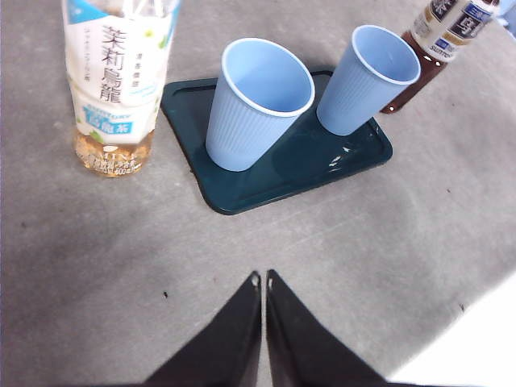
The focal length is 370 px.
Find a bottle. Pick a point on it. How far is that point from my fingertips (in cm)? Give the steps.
Where the fingertips would meet: pixel (266, 281), depth ≈ 12.3 cm
Bottle: pixel (447, 26), depth ≈ 40.5 cm
Forward = object depth - fingertip depth = 40.5 - 12.3 = 28.2 cm
Right of the fingertips ≈ 20.0 cm
Down from the fingertips ≈ -21.5 cm
Straight-line distance = sqrt(forward^2 + right^2 + down^2) = sqrt(28.2^2 + 20.0^2 + (-21.5)^2) = 40.7 cm
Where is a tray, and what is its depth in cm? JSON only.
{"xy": [310, 157], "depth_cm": 43.1}
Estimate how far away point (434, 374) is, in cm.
35.8
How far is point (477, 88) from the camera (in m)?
0.661
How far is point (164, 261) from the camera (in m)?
0.316
